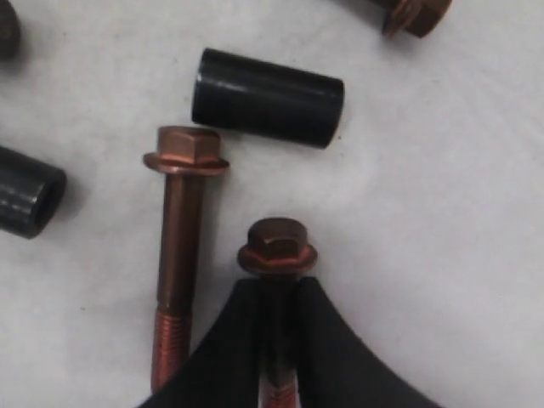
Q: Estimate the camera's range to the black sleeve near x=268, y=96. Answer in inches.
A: around 3.6in
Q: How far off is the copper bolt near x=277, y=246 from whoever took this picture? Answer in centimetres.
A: around 9.8cm
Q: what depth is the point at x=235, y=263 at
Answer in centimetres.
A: around 11.2cm
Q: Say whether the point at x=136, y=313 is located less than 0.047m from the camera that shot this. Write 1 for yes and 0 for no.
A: 0
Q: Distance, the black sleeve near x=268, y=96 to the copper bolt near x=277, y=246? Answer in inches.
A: around 1.4in
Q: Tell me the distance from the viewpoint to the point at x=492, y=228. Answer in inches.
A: around 4.9in
